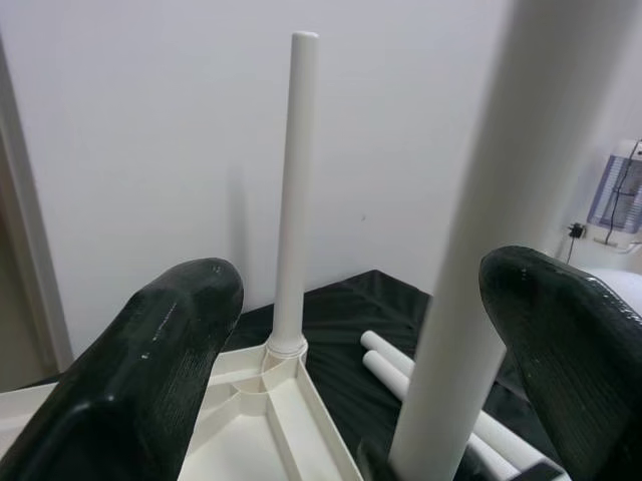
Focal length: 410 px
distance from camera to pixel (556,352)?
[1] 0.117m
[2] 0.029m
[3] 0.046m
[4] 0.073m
[4]
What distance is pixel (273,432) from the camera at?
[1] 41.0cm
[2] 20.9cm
[1]
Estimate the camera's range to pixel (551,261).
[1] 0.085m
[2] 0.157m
[1]
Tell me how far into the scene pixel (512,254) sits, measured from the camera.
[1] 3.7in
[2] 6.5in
[1]
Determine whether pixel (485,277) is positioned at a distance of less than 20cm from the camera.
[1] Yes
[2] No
[1]
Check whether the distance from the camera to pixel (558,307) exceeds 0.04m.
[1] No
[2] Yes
[2]
